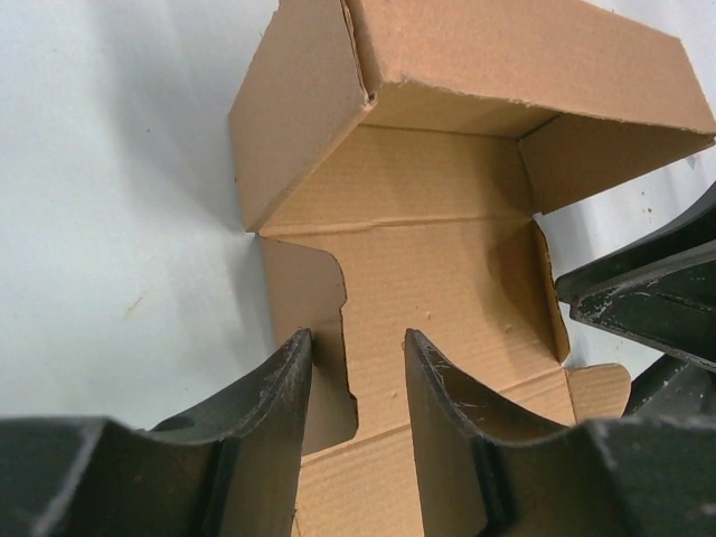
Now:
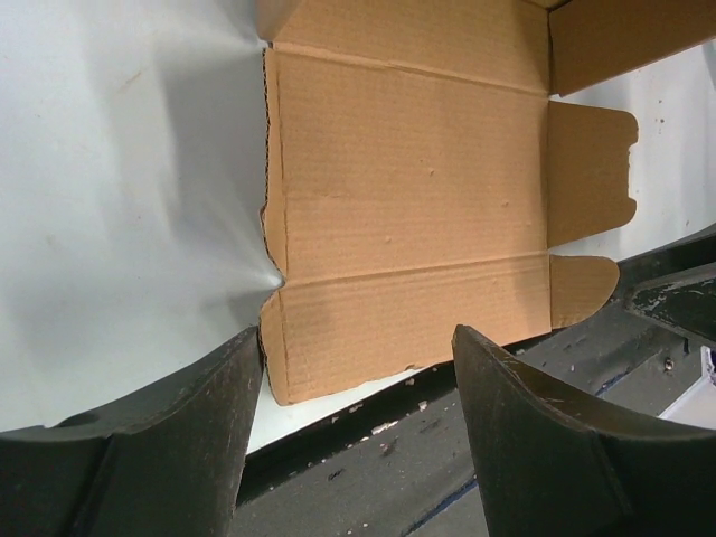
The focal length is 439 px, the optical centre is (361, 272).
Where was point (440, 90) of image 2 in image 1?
[425, 235]
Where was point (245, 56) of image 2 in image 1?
[233, 247]
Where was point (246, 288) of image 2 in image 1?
hidden
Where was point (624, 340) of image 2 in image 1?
hidden
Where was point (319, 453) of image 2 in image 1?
out of view
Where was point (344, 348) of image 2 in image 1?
[362, 521]
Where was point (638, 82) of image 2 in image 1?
hidden
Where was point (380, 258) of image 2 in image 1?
[389, 415]
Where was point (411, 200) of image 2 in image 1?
hidden
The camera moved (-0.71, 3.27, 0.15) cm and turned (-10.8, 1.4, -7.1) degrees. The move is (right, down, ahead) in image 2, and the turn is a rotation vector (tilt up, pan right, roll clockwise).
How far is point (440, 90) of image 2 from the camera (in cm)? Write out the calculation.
In image 1: (425, 235)
Lens distortion: small
Without the rotation = (425, 235) rotated by (10.8, -1.4, 7.1) degrees = (425, 158)
Shift in y = 158 - 90 = 68 px
Pixels from centre = 158 - 272 = -114 px
Depth = (focal length * move down - pixels from centre * move ahead) / shift = (439 * 3.27 - (-114) * 0.15) / 68 = (1435.53 - (-17.1)) / 68 = 1452.63 / 68 = 21.4 cm
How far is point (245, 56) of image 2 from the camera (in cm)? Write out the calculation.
In image 1: (233, 247)
Lens distortion: small
Without the rotation = (233, 247) rotated by (10.8, -1.4, 7.1) degrees = (226, 145)
Shift in y = 145 - 56 = 89 px
Pixels from centre = 145 - 272 = -127 px
Depth = (focal length * move down - pixels from centre * move ahead) / shift = (439 * 3.27 - (-127) * 0.15) / 89 = (1435.53 - (-19.05)) / 89 = 1454.58 / 89 = 16.3 cm
